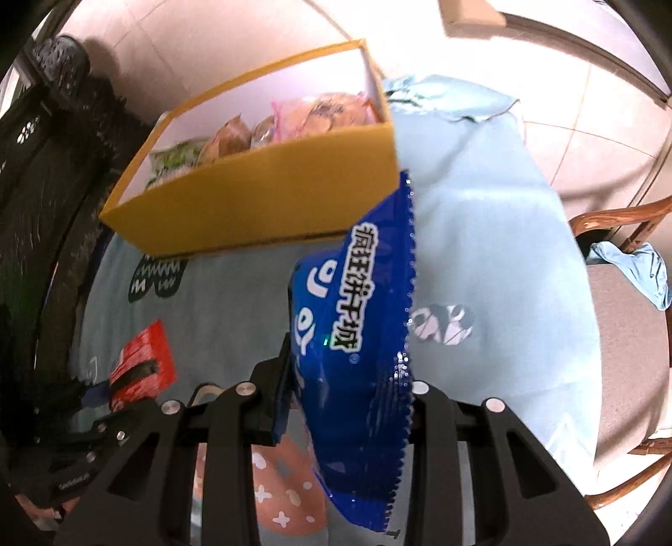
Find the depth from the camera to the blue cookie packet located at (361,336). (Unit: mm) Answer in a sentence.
The blue cookie packet located at (361,336) sits about 65 mm away.
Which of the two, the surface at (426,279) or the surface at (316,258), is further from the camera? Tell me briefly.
Probably the surface at (426,279).
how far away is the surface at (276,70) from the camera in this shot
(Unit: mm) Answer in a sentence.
The depth is 263 mm.
